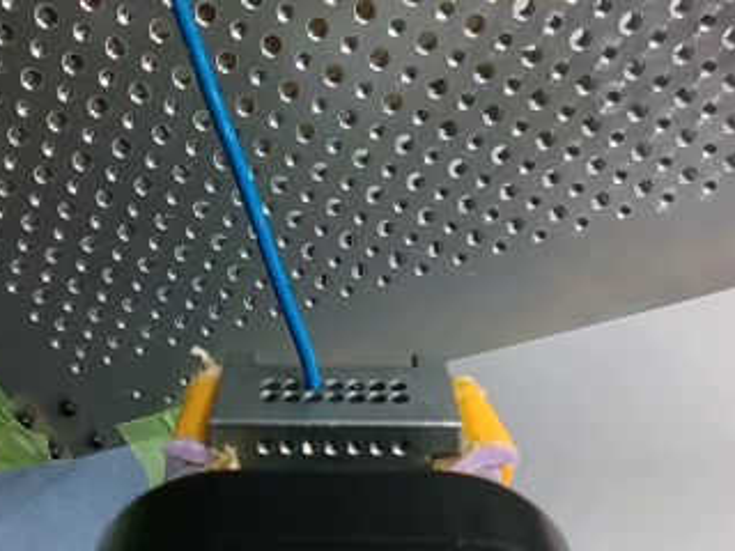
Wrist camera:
1. Relative to the camera, is pixel [573, 448] nearer than pixel [44, 288]? True or false?
False.
2. Relative to the camera, is pixel [235, 338] nearer than pixel [655, 524]? True or false?
True.
3. I'm wondering how far pixel [573, 448] is from pixel [106, 412]. Measure in m.
About 0.293 meters.
4. Can you estimate how far pixel [637, 253] is from pixel [655, 524]? Measure in m.
About 0.249 meters.
5. what depth is pixel [432, 265] at
Measure in m.
About 0.357 meters.
6. Estimate the true distance between pixel [432, 265] and pixel [44, 288]. Measure in m.
About 0.200 meters.
